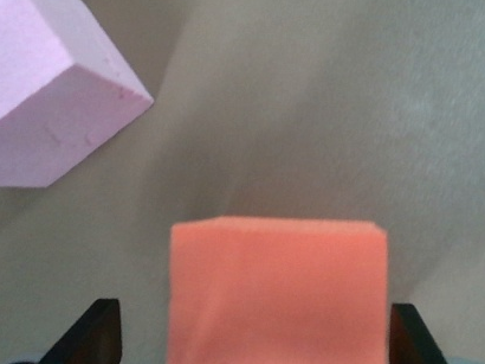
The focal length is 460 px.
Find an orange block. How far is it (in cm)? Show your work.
Pixel: (277, 314)
Endpoints: (170, 324), (386, 327)
Span in pixels = √((386 - 170)² + (327 - 324)²) = 216 px
True span ≈ 6.2 cm
Distance from the camera = focal length × true span / span in pixels = 460 × 6.2 / 216 = 13.2 cm
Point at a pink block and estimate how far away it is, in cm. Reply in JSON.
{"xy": [19, 85], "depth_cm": 13.5}
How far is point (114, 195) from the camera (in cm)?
19.4
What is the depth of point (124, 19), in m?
0.200
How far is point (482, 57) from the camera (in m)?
0.180
